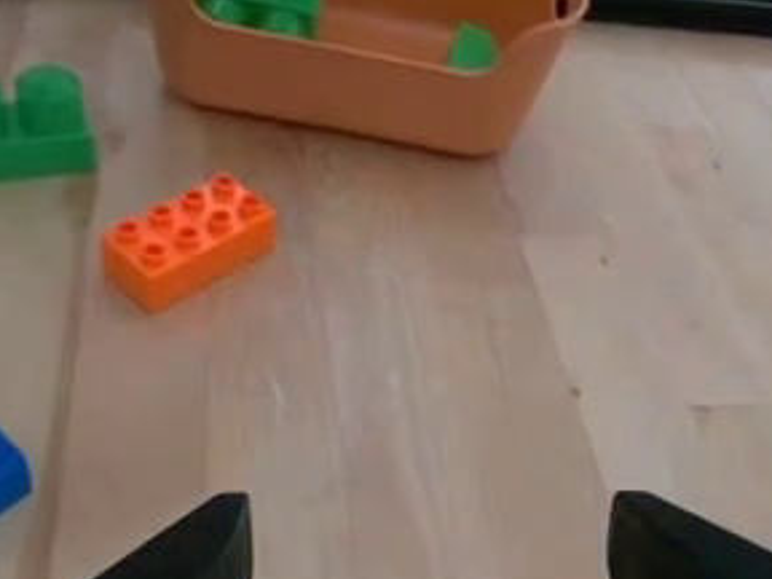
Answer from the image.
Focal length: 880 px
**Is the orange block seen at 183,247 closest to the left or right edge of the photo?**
Left.

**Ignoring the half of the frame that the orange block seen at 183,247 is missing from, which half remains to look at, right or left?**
Left.

